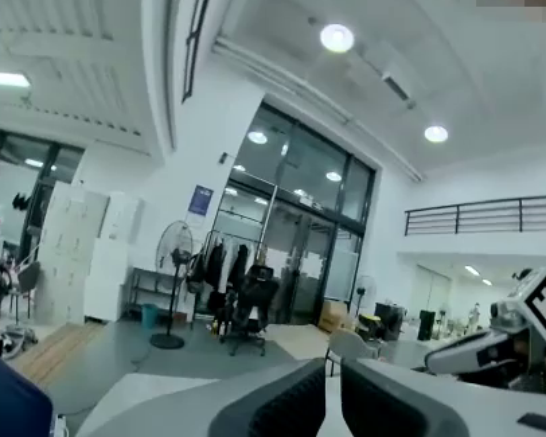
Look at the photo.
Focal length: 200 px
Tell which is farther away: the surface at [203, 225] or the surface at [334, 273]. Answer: My answer is the surface at [334, 273].
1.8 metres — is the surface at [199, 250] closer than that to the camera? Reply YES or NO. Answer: NO
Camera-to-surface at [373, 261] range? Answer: About 4.50 metres from the camera.
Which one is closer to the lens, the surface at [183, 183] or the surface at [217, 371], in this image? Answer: The surface at [217, 371] is in front.
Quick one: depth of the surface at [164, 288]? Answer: Roughly 2.99 metres from the viewpoint.
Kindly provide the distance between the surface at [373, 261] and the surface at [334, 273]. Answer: They're about 1.07 metres apart.
